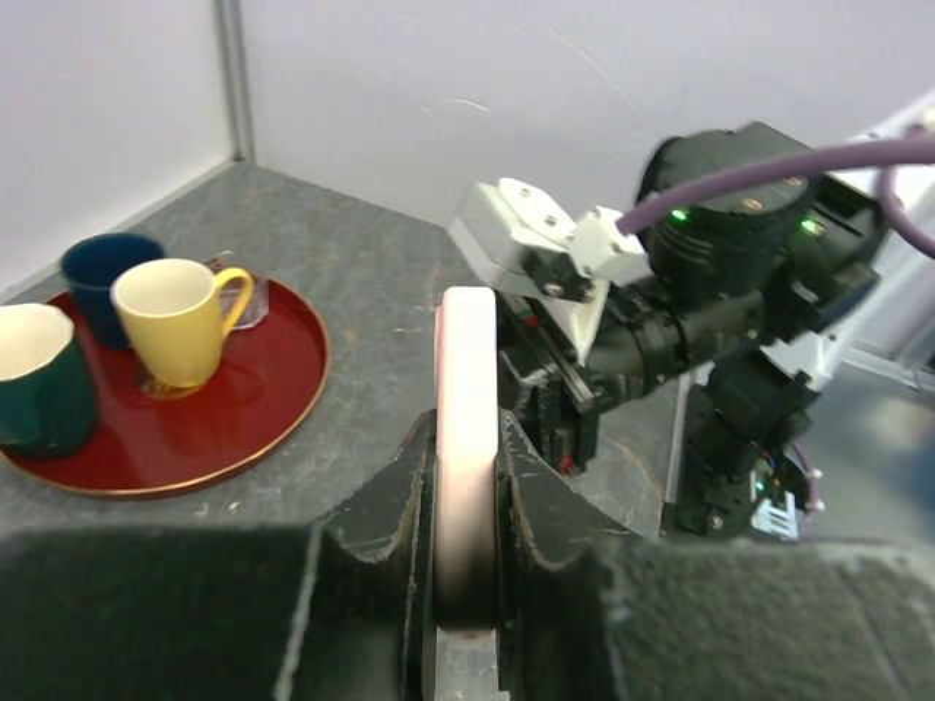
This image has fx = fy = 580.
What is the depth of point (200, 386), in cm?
55.4
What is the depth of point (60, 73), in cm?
60.7
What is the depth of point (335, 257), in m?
0.741
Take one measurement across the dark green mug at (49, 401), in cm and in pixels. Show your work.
True size ≈ 12.5 cm
Edges: (49, 305), (49, 457)
Size in the image = 457 - 305 = 152 px
